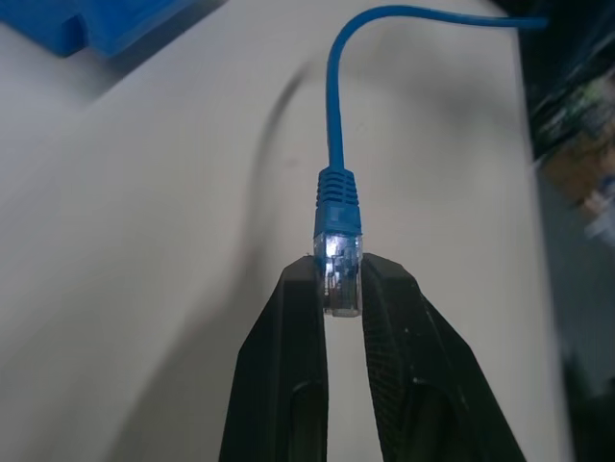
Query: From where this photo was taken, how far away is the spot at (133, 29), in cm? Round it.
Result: 14 cm
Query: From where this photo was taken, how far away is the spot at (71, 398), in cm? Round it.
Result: 10 cm
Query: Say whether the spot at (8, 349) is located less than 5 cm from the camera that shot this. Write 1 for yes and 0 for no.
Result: 0
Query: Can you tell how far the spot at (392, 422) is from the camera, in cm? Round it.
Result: 7 cm
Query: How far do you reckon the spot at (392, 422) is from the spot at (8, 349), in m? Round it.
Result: 0.11 m
